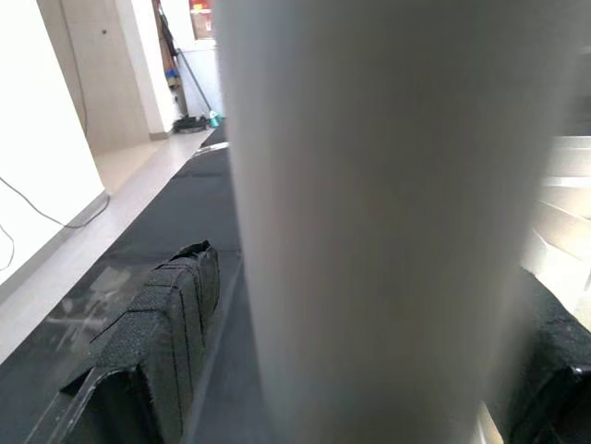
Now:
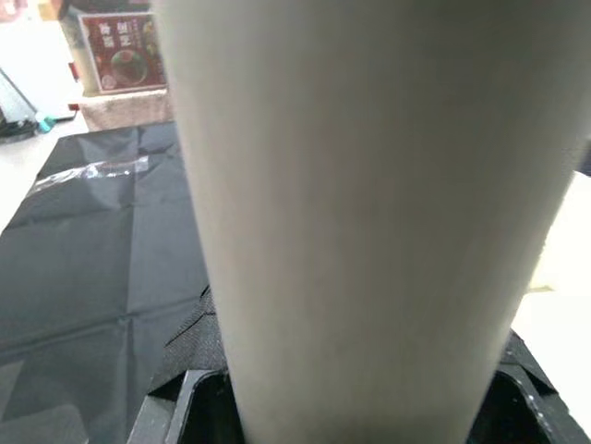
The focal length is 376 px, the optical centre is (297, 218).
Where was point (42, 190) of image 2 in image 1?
[202, 155]
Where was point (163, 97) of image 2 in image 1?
hidden
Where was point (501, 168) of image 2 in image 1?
out of view
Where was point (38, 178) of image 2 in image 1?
[201, 147]
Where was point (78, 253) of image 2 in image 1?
[218, 202]
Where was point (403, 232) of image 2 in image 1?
out of view
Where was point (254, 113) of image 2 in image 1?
out of view
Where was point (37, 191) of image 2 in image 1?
[198, 155]
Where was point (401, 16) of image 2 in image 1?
out of view
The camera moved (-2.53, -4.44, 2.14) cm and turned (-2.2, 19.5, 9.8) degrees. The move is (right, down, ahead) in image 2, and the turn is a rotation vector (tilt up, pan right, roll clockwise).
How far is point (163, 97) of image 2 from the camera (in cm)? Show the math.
In image 1: hidden, so can't triangulate
Depth ≈ 108.9 cm
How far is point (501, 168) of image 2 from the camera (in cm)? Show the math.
In image 1: out of view, so can't triangulate
Depth ≈ 4.0 cm
